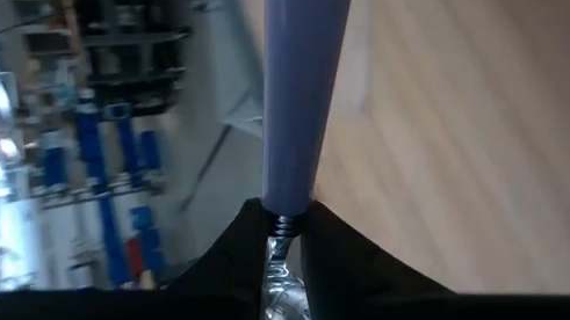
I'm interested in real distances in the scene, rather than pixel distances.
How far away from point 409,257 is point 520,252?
0.085 meters

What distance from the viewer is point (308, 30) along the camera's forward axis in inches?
2.93

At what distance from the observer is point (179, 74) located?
12.444 ft

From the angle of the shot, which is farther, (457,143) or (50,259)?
(50,259)

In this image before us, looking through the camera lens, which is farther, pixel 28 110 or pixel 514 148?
pixel 28 110

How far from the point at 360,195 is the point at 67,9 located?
141.98 inches

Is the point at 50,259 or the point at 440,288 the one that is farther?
the point at 50,259

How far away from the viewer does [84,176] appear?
443.9cm

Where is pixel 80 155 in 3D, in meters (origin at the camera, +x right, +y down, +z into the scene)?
(-2.487, -0.049, 4.375)

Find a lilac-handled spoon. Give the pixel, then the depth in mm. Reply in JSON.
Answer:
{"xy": [305, 70], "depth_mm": 78}

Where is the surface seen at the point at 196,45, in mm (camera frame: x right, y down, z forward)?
(-776, -1002, 3224)

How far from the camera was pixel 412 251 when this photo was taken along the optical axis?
11.14 inches

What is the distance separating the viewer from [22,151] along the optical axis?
421.1 cm

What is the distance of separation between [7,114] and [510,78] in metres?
5.308

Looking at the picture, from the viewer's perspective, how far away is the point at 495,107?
21.2cm

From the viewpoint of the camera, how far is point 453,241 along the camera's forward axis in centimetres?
25.1

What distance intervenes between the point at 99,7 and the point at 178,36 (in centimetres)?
75.7

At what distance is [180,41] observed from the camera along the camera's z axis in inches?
141.91
